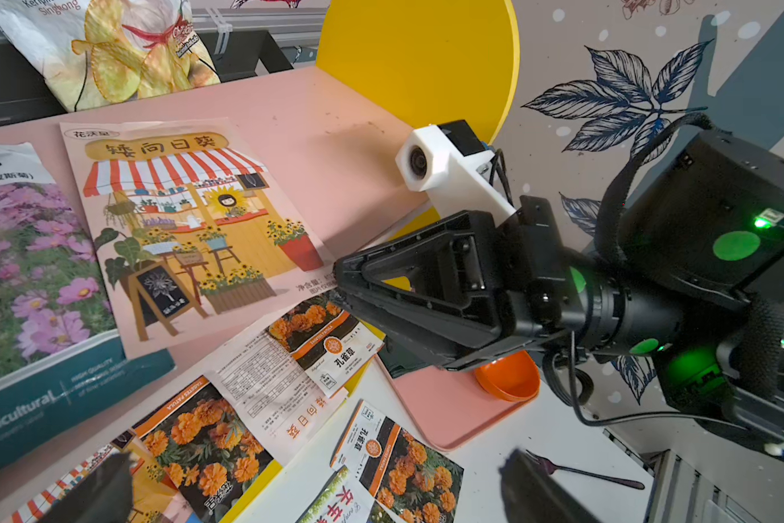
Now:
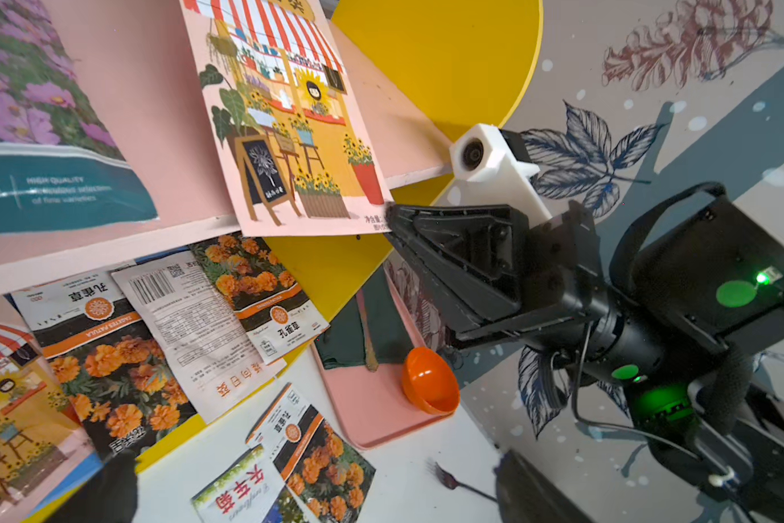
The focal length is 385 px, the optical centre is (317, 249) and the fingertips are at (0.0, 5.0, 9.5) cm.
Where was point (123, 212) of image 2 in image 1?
[148, 373]
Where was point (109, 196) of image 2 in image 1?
[135, 365]
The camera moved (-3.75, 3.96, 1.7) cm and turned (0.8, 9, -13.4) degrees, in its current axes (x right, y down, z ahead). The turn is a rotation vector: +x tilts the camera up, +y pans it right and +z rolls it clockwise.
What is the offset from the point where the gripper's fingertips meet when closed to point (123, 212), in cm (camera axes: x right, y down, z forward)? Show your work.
In image 1: (148, 373)
Lens distortion: small, but non-square pixels can throw off triangulation
Estimated depth ≈ 12.0 cm
Right of the camera = (x − centre x) × depth ÷ focal length = (123 − 317) × 12.0 ÷ 385 = -6.0 cm
Down from the camera = (y − centre y) × depth ÷ focal length = (212 − 249) × 12.0 ÷ 385 = -1.2 cm
From the fingertips = (right, down, depth) − fingertips = (-6.0, -1.2, 12.0) − (0.0, 5.0, 9.5) = (-6.0, -6.2, 2.5) cm
Between the fingers? no
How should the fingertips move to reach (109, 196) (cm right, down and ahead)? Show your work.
In image 1: (135, 365)
Lens distortion: small, but non-square pixels can throw off triangulation
Estimated depth ≈ 11.9 cm
Right of the camera = (x − centre x) × depth ÷ focal length = (109 − 317) × 11.9 ÷ 385 = -6.4 cm
Down from the camera = (y − centre y) × depth ÷ focal length = (196 − 249) × 11.9 ÷ 385 = -1.6 cm
From the fingertips = (right, down, depth) − fingertips = (-6.4, -1.6, 11.9) − (0.0, 5.0, 9.5) = (-6.4, -6.6, 2.4) cm
Between the fingers? no
